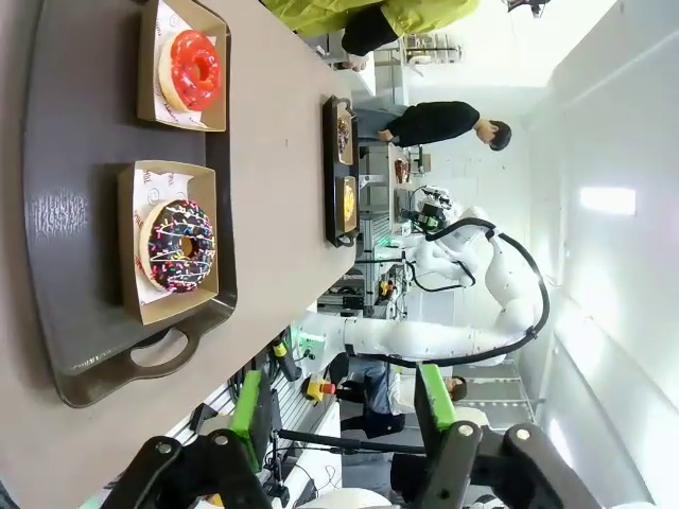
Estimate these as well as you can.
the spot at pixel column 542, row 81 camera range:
3739 mm
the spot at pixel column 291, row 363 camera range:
1032 mm
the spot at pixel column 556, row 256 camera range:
3937 mm
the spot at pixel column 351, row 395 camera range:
3636 mm
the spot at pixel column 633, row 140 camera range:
2104 mm
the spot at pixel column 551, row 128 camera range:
3988 mm
